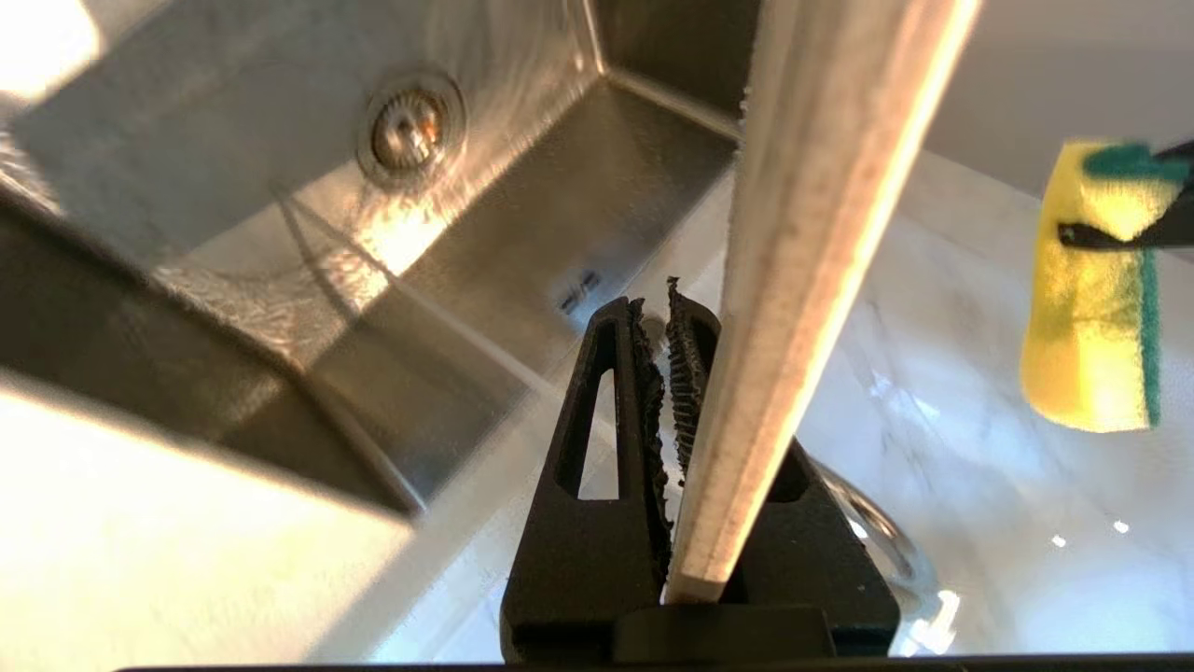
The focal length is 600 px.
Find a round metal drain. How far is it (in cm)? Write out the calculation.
Pixel: (412, 127)
Edge pixels: (411, 73), (411, 190)
Size in the image = 190 − 73 = 117 px
Actual size ≈ 10.6 cm
Depth = focal length × actual size ÷ size in the image = 600 × 10.6 ÷ 117 = 54.4 cm
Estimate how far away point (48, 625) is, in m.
0.27
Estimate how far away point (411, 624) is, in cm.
56.3
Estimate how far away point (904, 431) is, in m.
0.57
